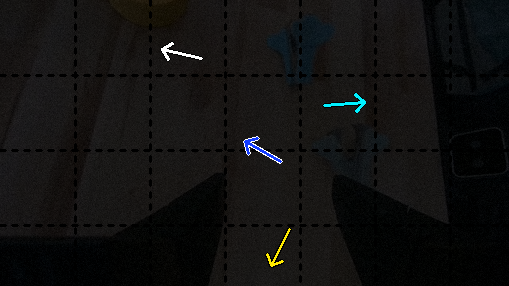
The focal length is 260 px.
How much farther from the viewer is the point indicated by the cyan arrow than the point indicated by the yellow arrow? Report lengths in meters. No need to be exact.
0.06 meters
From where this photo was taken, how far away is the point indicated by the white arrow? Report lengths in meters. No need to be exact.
0.20 meters
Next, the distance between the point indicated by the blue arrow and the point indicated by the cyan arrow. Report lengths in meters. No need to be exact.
0.13 meters
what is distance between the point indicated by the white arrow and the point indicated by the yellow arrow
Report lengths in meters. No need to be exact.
0.18 meters
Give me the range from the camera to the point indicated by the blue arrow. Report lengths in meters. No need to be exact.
0.20 meters
